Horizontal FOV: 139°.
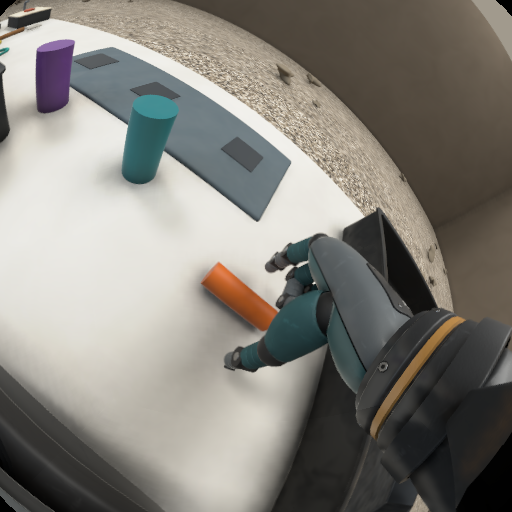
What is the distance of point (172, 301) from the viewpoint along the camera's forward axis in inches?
7.20

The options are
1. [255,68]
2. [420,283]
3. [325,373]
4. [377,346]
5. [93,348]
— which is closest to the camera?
[377,346]

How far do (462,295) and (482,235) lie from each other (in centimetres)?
82.4

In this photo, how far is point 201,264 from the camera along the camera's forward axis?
214mm

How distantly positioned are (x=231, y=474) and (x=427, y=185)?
115.48 inches

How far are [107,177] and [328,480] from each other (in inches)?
15.79

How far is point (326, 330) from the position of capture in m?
0.091

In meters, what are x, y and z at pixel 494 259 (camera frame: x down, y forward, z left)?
(0.037, 1.207, -2.542)

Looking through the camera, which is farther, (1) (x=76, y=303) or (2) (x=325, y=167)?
(2) (x=325, y=167)

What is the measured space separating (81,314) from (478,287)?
8.908 feet

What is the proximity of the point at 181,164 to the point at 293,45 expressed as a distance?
2.310 m

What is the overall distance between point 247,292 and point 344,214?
349 millimetres

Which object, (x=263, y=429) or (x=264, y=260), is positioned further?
(x=264, y=260)

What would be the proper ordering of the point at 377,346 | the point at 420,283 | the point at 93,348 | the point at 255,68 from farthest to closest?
the point at 255,68
the point at 420,283
the point at 93,348
the point at 377,346

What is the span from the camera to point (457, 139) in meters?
1.290

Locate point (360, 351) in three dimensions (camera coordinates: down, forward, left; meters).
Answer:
(0.035, 0.065, -0.038)

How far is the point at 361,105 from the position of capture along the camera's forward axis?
1.599 meters

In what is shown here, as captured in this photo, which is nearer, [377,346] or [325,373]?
[377,346]

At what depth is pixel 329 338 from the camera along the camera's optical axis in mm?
83

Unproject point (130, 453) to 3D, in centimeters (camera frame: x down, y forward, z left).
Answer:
(17.0, 10.1, 10.8)

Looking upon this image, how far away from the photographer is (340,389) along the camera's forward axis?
0.198 m

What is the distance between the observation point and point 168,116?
0.468ft

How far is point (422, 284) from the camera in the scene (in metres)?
0.425
